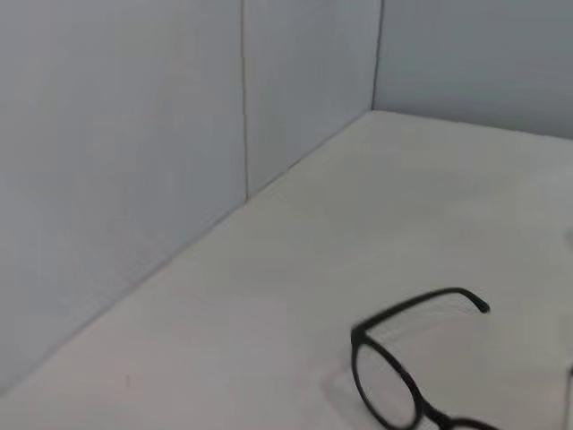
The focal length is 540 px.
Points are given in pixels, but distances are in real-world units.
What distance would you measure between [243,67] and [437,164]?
0.976 feet

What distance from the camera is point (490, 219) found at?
1.852 feet

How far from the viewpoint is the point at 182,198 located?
48.8cm

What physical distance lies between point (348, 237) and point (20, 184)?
0.304 m

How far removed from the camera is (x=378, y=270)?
0.487 metres

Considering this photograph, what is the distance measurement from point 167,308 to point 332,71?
402 mm

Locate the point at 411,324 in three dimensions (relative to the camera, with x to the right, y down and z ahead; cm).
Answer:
(10.2, 8.3, 42.6)

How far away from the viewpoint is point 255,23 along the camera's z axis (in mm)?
515

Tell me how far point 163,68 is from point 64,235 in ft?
0.475

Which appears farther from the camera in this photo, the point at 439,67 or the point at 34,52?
the point at 439,67

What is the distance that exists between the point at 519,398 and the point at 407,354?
77 millimetres

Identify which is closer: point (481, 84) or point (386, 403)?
point (386, 403)

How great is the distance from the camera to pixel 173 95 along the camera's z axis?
437 millimetres

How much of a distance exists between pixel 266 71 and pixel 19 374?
0.353 meters

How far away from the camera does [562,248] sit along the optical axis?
1.706ft

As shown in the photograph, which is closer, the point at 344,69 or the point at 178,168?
the point at 178,168

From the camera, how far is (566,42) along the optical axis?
732 mm

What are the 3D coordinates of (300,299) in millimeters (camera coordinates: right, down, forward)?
(16, 68, 453)

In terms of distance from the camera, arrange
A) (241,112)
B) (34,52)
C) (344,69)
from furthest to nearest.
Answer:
(344,69), (241,112), (34,52)

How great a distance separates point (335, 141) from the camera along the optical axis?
750 mm

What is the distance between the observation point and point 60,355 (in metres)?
0.399

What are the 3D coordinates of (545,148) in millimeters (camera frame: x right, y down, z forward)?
(352, -93, 733)

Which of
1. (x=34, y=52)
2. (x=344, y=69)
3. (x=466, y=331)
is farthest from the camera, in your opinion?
(x=344, y=69)
